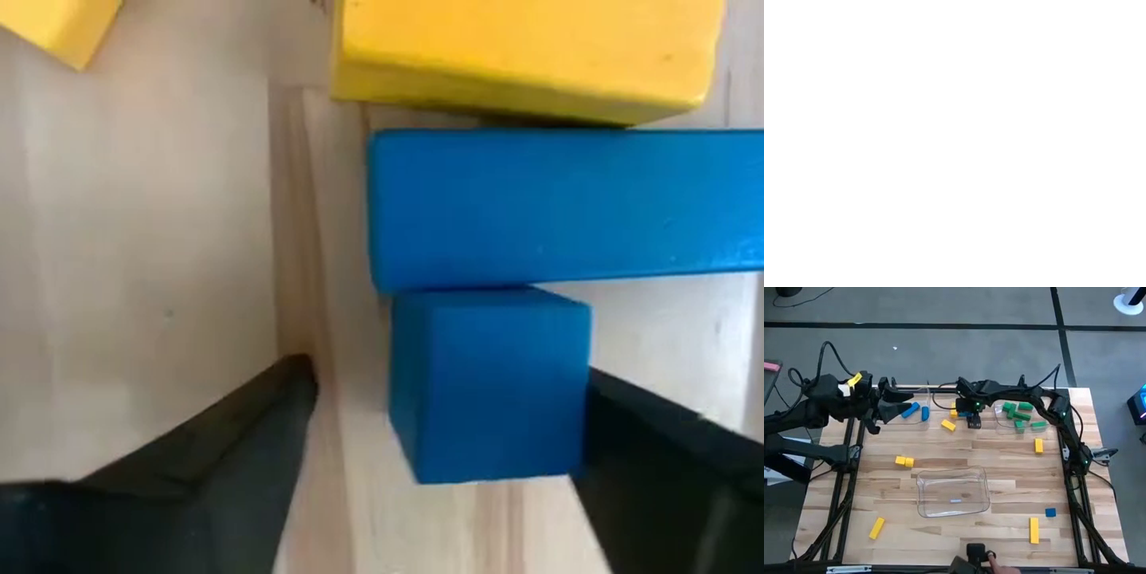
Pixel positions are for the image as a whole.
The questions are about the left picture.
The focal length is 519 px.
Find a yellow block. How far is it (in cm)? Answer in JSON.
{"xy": [527, 56], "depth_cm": 7.4}
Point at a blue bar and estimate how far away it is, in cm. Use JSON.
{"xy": [583, 209], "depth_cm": 9.3}
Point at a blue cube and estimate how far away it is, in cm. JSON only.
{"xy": [568, 401], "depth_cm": 8.4}
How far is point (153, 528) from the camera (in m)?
0.049
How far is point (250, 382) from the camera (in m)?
0.090
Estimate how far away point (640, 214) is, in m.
0.097
